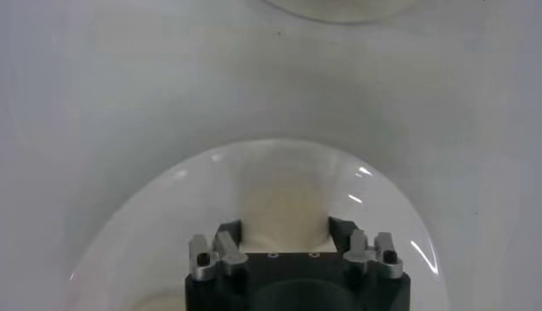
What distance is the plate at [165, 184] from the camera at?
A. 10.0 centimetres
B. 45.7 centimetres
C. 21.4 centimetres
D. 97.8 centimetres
C
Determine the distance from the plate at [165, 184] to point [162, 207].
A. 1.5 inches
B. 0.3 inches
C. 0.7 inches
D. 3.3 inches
C
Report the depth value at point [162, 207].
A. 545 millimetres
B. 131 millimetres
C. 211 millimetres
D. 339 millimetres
C
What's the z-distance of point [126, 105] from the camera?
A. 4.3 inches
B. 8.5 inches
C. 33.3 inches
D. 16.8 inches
B
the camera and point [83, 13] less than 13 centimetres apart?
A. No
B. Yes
A
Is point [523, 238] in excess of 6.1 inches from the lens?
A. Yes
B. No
A
